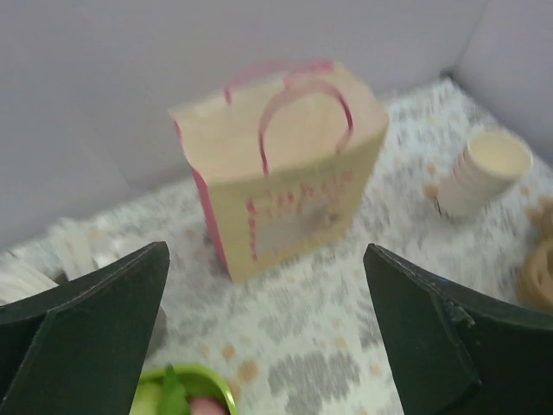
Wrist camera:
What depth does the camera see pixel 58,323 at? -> About 73 mm.
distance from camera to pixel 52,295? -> About 87 mm.
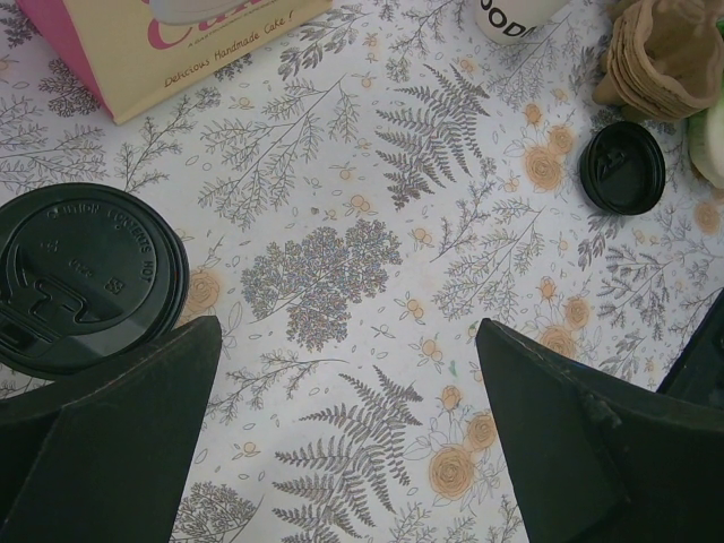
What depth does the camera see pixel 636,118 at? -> About 458 mm.
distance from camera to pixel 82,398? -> About 80 mm.
